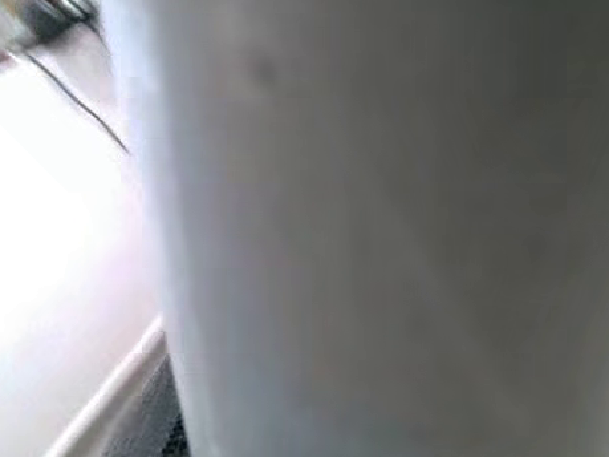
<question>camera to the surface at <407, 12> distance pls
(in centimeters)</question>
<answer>Approx. 4.2 cm</answer>
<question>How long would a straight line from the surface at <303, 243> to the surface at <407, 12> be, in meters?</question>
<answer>Approx. 0.021 m</answer>
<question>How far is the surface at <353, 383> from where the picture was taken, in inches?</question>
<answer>Approx. 2.1 in</answer>
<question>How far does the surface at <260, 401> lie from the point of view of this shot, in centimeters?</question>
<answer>Approx. 5.6 cm</answer>
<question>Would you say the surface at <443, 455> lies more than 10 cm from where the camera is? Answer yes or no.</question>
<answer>No</answer>
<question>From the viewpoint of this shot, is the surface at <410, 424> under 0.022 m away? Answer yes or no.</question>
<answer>No</answer>
